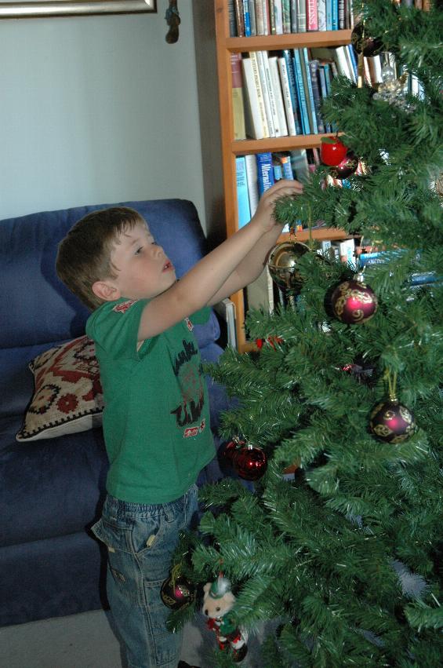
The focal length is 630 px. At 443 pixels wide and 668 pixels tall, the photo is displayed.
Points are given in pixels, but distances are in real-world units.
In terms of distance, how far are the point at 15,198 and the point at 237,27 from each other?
1058 millimetres

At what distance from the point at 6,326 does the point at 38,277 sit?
0.19m

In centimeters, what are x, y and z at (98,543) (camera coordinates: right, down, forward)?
(-32, 54, 163)

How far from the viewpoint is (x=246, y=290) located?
230 cm

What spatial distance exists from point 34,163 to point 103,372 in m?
1.53

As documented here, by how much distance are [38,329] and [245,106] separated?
1.01 meters

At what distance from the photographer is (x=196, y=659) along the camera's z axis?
1.51 m

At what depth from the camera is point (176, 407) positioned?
1.15 m

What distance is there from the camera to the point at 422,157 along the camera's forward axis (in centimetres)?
69

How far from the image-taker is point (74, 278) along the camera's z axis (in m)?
1.17

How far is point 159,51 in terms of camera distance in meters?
2.36

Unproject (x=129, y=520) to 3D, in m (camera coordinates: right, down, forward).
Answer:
(-0.17, 0.34, 1.14)

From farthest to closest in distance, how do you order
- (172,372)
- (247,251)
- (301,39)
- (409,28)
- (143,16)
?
(143,16), (301,39), (172,372), (247,251), (409,28)

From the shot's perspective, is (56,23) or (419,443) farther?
(56,23)

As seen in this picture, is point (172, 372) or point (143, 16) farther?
point (143, 16)

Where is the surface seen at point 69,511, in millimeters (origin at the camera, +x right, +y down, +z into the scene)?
(-376, 439, 1567)

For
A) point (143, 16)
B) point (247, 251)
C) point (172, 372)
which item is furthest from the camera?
point (143, 16)

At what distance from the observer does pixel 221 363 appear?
100 centimetres

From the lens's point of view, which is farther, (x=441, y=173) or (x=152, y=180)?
(x=152, y=180)

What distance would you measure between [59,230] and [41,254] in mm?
109

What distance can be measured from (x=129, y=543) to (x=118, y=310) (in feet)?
1.39

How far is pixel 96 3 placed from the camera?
2.23 m

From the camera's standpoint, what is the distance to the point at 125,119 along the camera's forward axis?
2.42 m
